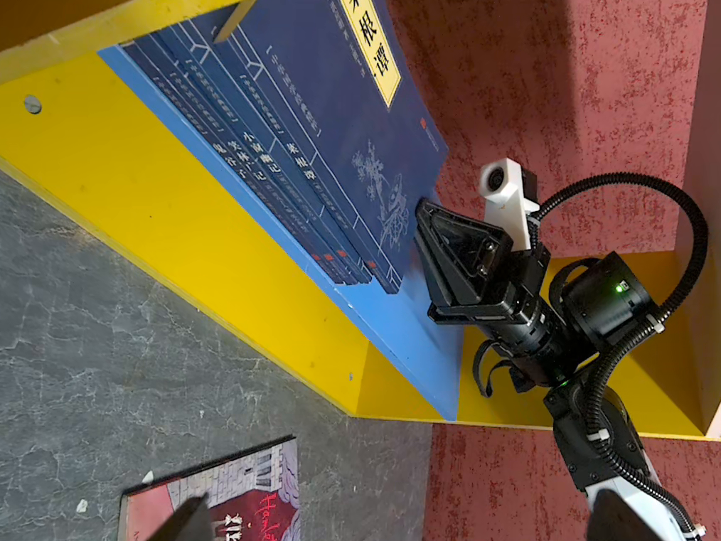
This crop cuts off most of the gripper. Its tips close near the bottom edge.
can u tell if the top navy book is left or right of gripper
=> Left.
gripper has to go right for the yellow label?
=> No.
Does the robot need to move its hand up or down, as its camera sees things, to point at the yellow label?
=> Up.
The top navy book: how far in front of the fingers, along the direction the hand points?
=> 20.3 centimetres.
In the camera's picture, would you move the gripper up or down to point at the top navy book?
=> Up.
